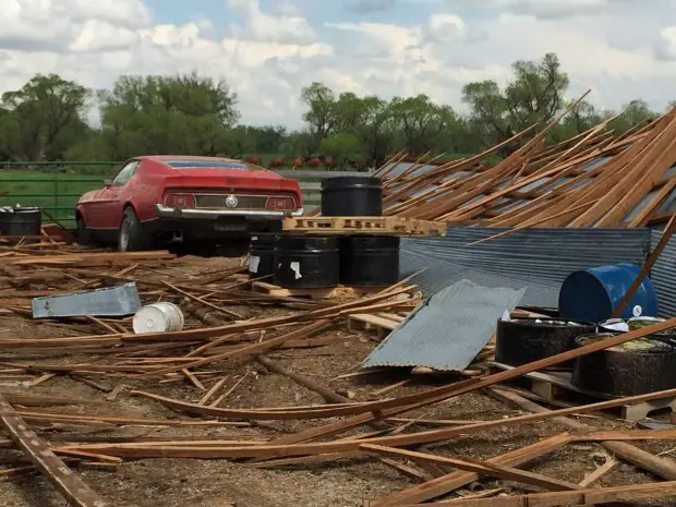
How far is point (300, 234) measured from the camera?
29.6ft

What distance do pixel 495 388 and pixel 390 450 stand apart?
1.65m

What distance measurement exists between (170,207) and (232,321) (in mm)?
3638

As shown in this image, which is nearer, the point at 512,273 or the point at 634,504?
the point at 634,504

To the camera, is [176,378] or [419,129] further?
[419,129]

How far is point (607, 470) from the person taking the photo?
3857 mm

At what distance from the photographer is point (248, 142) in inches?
2840

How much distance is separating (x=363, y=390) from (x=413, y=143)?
63845 millimetres

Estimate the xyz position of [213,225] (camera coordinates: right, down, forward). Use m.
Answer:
(-1.75, -0.40, 11.35)

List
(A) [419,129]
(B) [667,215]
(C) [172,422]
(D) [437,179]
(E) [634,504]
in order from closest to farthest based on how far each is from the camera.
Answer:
(E) [634,504]
(C) [172,422]
(B) [667,215]
(D) [437,179]
(A) [419,129]

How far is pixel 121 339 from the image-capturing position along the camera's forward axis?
6.90 m

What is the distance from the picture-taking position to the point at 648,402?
4.77m

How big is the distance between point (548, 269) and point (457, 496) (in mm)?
5253

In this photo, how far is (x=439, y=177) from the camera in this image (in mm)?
13242

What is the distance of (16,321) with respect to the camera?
26.5ft

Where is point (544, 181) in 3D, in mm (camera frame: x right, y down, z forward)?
(2741, -955, 10742)

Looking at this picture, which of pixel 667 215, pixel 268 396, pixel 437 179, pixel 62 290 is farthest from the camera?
pixel 437 179

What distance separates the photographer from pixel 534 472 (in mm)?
3875

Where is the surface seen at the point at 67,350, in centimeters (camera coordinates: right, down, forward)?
(-225, 81, 674)

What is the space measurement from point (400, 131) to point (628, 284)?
223 ft

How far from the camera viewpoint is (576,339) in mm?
5391

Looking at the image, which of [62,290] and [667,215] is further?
[62,290]

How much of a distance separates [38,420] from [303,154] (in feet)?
224
